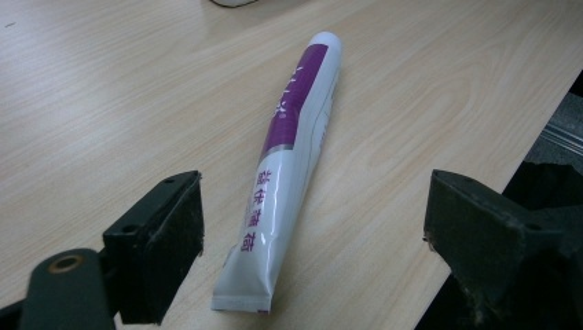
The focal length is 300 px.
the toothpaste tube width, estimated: 25 mm
